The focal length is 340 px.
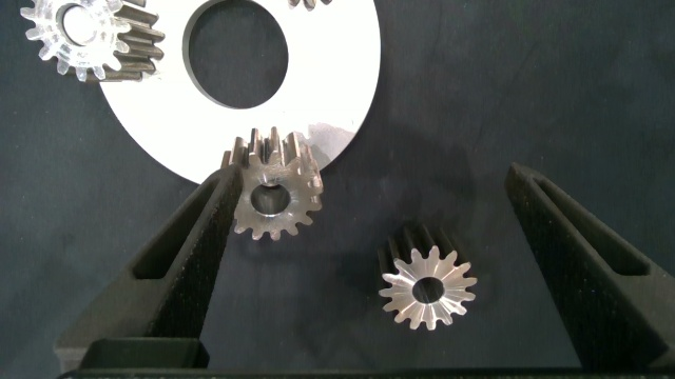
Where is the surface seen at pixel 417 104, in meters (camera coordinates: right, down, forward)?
(0.038, -0.043, 0.173)

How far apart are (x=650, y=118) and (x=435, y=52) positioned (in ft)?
0.386

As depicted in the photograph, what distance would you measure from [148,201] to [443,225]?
6.55 inches

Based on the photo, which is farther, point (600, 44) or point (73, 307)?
point (73, 307)

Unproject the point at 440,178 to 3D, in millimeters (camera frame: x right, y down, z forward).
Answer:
(53, -6, 184)

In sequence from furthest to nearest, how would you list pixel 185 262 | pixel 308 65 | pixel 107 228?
pixel 107 228
pixel 308 65
pixel 185 262

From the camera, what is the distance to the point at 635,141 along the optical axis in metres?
0.178

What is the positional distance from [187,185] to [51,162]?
2.93 inches

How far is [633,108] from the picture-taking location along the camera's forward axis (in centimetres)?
17.3

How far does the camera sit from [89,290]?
0.686ft

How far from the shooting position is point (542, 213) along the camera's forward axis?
0.101 metres

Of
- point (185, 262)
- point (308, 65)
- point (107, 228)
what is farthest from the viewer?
point (107, 228)

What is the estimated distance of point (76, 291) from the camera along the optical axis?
209mm

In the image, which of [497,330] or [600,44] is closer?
[600,44]

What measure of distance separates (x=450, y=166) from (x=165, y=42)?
0.152m

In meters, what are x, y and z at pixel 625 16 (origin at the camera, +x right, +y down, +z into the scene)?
(0.134, -0.082, 0.161)

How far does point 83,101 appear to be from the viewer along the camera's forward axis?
17.5 centimetres

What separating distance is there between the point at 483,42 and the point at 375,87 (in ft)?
0.182

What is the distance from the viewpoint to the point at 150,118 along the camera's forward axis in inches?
6.61

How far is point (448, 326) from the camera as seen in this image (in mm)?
214

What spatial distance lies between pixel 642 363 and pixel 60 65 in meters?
0.199

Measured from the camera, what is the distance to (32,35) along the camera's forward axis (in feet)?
0.432

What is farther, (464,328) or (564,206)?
(464,328)
